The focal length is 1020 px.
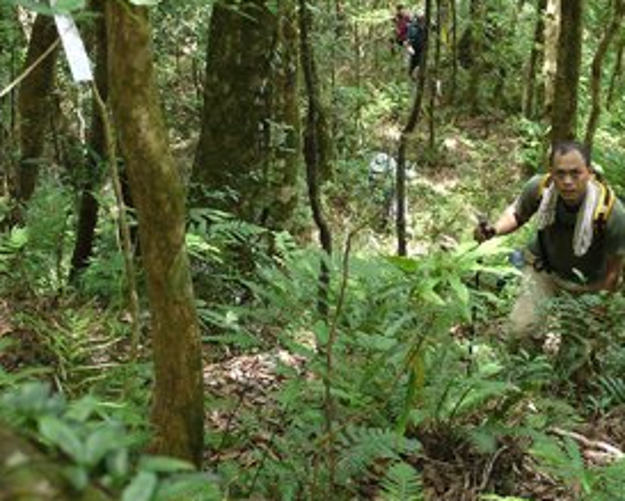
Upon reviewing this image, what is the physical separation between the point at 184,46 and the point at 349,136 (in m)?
4.29

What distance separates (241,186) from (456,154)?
12.1 m

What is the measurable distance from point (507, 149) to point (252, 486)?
52.9 feet

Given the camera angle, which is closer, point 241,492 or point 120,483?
point 120,483

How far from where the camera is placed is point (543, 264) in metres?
7.44

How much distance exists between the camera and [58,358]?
526 cm

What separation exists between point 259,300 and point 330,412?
265 cm

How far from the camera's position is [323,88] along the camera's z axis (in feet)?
61.1

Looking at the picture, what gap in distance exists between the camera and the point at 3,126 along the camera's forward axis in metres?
10.9

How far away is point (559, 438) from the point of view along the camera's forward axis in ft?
18.0

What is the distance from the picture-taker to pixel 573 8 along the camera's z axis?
753cm

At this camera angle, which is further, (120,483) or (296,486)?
(296,486)

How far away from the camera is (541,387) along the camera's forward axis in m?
6.89

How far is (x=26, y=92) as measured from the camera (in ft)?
24.7

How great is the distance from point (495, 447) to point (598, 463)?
1.98 feet

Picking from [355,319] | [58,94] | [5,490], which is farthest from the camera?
[58,94]

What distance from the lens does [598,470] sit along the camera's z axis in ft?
15.7

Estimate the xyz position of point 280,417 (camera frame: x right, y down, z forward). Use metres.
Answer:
(-0.17, 0.85, 5.37)

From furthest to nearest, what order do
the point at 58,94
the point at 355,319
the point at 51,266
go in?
the point at 58,94
the point at 51,266
the point at 355,319

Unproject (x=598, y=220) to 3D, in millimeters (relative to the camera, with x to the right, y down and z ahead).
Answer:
(1992, -214, 7116)

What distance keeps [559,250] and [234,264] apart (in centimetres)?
238

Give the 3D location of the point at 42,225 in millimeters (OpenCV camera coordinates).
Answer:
(-1982, -192, 7507)

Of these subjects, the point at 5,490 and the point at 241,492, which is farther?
the point at 241,492
